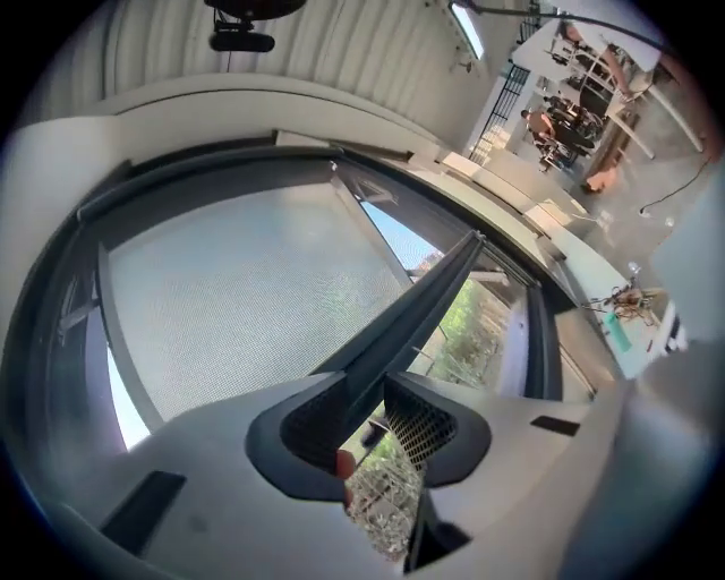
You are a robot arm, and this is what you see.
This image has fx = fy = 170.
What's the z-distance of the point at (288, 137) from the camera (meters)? around 0.704 m
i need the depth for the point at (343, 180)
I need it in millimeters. around 576 mm
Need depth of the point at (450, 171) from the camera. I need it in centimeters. around 161.6 cm
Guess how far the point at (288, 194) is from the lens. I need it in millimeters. around 493 mm
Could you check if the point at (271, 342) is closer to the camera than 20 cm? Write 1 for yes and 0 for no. 0
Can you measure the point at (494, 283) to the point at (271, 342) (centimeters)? around 58.7 cm
